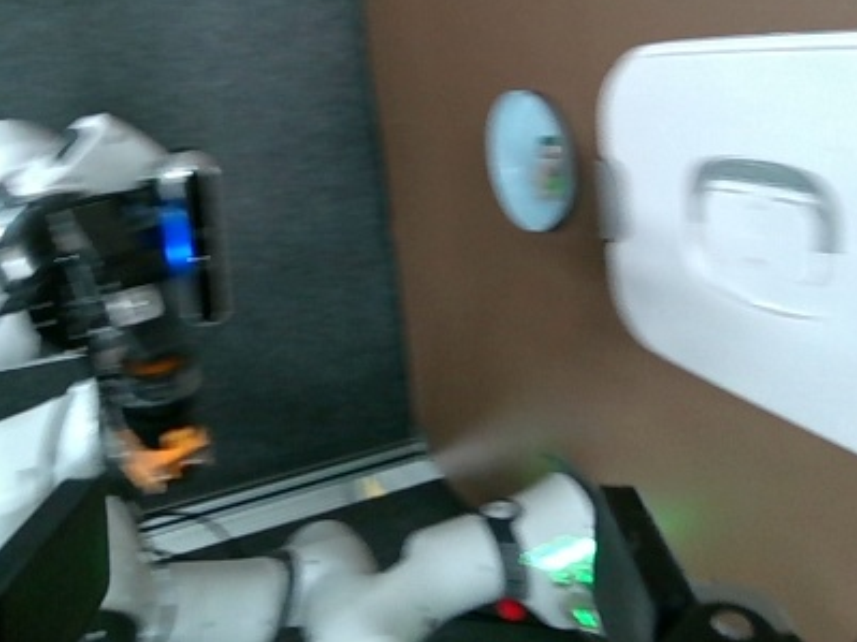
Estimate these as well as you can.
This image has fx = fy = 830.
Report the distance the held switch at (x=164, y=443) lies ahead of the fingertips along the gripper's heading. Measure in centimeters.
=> 29.2 cm
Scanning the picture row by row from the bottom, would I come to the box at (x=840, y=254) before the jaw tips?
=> no
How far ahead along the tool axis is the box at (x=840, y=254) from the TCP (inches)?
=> 11.7 in
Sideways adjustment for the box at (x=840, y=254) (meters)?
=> 0.251 m right
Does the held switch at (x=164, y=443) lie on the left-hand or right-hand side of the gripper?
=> left
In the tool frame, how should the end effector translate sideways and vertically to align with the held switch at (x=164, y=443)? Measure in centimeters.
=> 12.7 cm left, then 11.0 cm down
